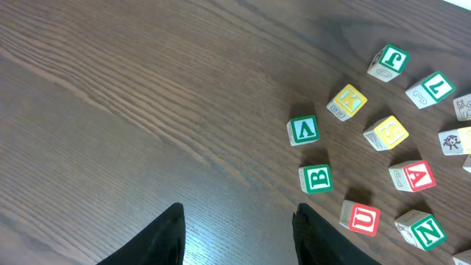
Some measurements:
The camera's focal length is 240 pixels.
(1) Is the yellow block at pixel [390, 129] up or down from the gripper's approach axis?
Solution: Shift down.
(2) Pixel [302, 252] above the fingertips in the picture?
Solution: No.
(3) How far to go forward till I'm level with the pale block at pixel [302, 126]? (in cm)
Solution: The pale block at pixel [302, 126]: 19 cm.
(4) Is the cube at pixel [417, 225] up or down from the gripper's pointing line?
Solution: In the end effector's frame, the vertical direction toward the cube at pixel [417, 225] is down.
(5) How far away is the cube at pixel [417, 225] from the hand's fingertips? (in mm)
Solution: Distance is 268 mm.
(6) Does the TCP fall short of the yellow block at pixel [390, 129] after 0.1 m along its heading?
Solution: yes
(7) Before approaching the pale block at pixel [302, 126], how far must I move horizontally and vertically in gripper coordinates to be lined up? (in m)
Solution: You'd move 0.08 m to the right and 0.05 m down.
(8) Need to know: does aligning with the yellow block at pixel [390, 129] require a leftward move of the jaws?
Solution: no
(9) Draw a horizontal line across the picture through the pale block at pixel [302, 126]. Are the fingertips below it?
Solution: Yes.
